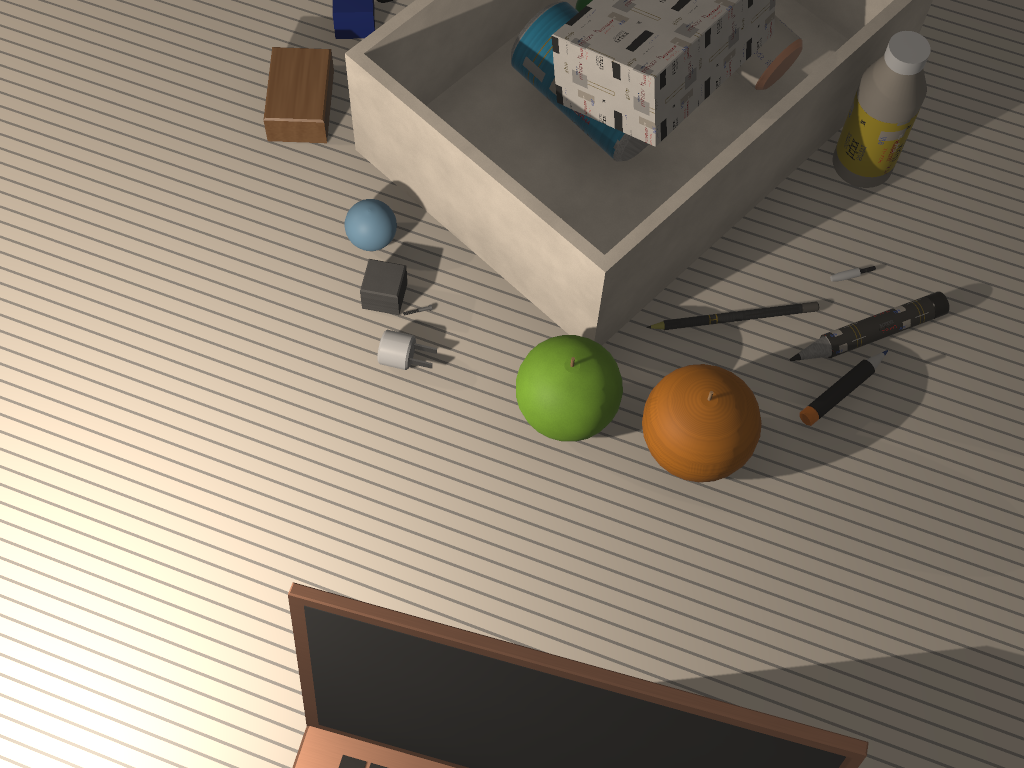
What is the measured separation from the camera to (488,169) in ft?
3.460

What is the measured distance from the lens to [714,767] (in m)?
0.859

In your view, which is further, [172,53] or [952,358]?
[172,53]

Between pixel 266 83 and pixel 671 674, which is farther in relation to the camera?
pixel 266 83

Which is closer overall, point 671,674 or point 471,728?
point 471,728

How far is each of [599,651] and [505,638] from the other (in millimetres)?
65

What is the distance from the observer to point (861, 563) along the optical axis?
1.058m

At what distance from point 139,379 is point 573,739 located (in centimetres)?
43.8

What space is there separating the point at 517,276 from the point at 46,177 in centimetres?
38.3

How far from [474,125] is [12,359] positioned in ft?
1.319

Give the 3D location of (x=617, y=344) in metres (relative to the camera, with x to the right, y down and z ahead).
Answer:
(0.079, -0.030, 1.131)

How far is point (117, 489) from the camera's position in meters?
1.068

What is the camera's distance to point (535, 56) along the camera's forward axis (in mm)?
1160

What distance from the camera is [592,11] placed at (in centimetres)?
110.9

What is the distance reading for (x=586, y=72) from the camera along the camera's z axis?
1.097m

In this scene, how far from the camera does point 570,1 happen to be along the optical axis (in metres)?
1.274

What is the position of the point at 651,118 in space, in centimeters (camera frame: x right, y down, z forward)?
(10.0, -19.1, 108.3)
